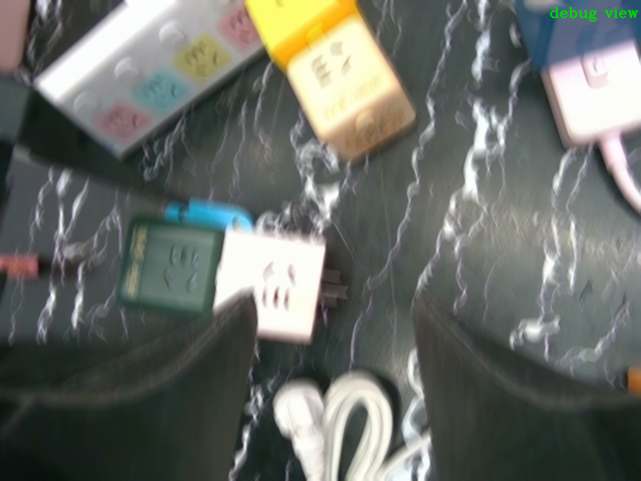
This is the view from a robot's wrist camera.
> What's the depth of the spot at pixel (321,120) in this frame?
25.7 centimeters
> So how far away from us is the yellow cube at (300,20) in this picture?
25.8 centimeters
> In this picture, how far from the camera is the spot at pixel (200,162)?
35.8 centimeters
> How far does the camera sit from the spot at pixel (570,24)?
20.3 centimeters
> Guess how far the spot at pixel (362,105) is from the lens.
24.8 centimeters
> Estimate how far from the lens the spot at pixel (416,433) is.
28.0 centimeters
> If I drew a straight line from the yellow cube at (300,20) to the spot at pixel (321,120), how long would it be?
6.1 centimeters
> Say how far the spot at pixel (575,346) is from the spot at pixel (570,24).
17.7 centimeters
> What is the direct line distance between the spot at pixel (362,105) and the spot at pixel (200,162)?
16.4 centimeters
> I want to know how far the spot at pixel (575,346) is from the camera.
25.0 centimeters
